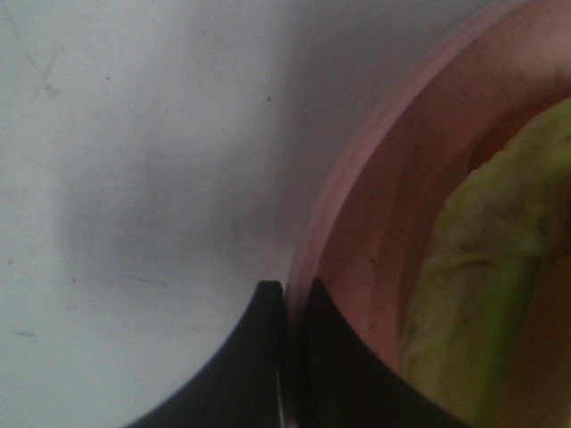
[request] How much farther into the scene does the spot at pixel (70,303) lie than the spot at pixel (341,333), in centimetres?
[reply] 6.0 centimetres, approximately.
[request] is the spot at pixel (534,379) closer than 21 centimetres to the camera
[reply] yep
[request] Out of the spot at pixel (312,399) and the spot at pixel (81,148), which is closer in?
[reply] I'd say the spot at pixel (312,399).
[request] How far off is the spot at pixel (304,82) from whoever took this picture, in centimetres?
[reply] The spot at pixel (304,82) sits about 14.6 centimetres away.
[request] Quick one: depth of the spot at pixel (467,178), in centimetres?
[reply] That's 12.6 centimetres.
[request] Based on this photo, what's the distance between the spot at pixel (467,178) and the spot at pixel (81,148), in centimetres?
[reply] They're about 11.4 centimetres apart.
